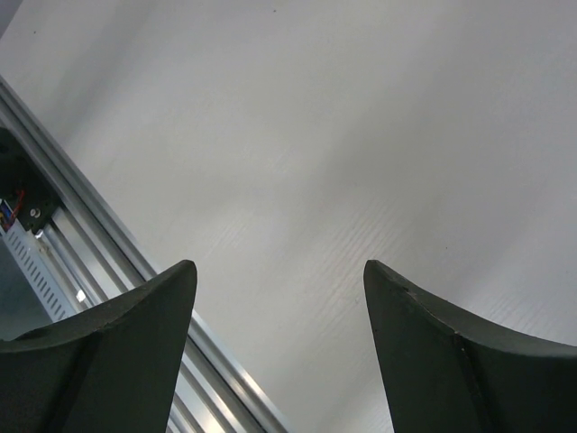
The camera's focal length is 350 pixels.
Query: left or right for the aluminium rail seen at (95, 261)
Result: Left
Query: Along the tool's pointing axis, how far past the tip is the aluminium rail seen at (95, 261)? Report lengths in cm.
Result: Roughly 16.9 centimeters
